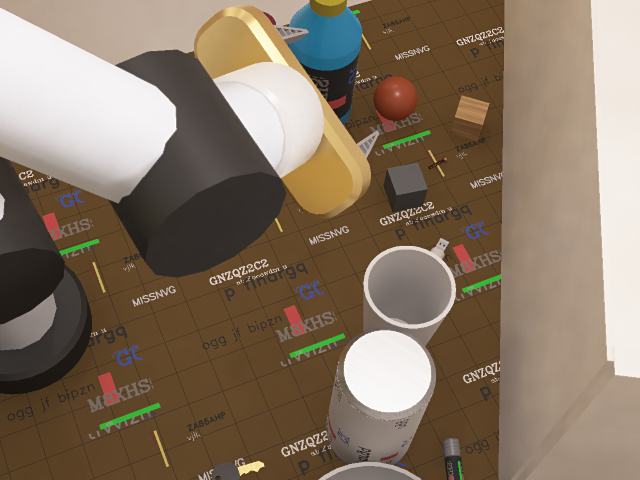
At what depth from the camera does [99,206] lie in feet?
2.76

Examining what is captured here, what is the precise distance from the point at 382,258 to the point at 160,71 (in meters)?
0.26

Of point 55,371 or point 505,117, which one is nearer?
point 55,371

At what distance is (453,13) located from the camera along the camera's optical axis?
0.98m

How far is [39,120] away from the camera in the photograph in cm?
45.0

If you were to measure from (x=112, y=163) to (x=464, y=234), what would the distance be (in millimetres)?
435

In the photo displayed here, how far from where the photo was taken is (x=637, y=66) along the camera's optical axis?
0.61 meters

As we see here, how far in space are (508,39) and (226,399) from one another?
439mm

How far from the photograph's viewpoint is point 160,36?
85.07 inches

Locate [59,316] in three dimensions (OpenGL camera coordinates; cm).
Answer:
(-19.9, -5.8, -75.1)

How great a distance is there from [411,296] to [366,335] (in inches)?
4.57

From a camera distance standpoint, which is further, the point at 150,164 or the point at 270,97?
the point at 270,97

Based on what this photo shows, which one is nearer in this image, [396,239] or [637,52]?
[637,52]

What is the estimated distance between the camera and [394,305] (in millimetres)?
786

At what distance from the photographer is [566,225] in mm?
631

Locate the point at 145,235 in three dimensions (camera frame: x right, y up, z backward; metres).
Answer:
(-0.087, 0.002, -0.492)

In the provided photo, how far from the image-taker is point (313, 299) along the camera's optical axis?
810 millimetres
